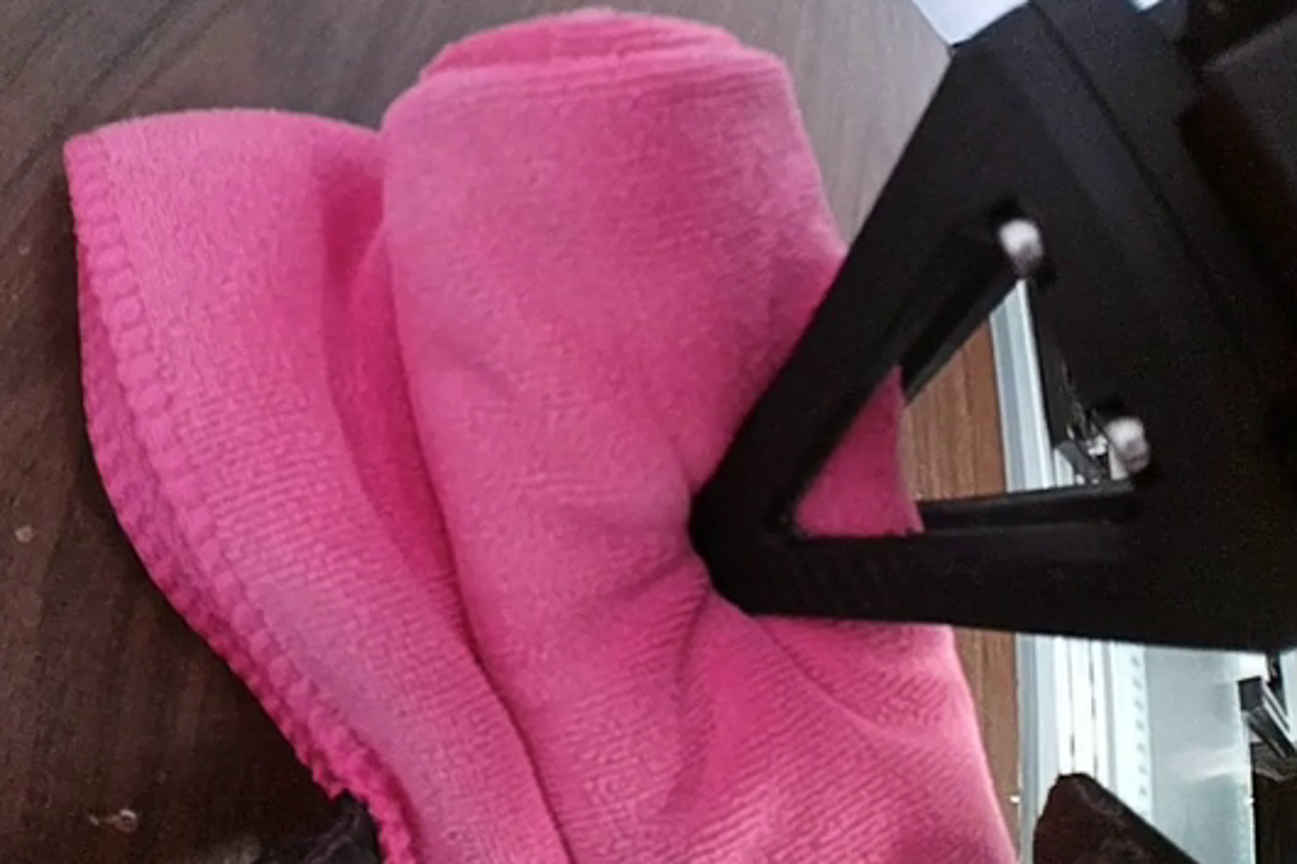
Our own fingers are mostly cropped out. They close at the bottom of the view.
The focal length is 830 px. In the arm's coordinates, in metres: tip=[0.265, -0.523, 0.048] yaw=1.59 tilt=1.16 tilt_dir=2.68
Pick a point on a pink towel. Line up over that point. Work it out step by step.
Pink towel: pixel (424, 370)
Spot straight below the gripper: (729, 829)
Offset right in the picture: about -0.045 m
Offset up in the picture: about 0.049 m
Picture right, in the arm's axes = (cos(yaw), sin(yaw)) = (cos(1.59), sin(1.59)) = (-0.019, 1.000)
Picture up, in the arm's axes = (-sin(yaw), cos(yaw)) = (-1.000, -0.019)
Move = offset right * picture right + offset up * picture up = -0.045 * (-0.019, 1.000) + 0.049 * (-1.000, -0.019) = (-0.048, -0.046) m
New position = tip + move = (0.265, -0.523) + (-0.048, -0.046) = (0.217, -0.569) m
Length of the move = sqrt((-0.048)^2 + (-0.046)^2) = 0.066 m
Lined up to begin with (within 0.02 m)? 0.066 >= 0.02, so no
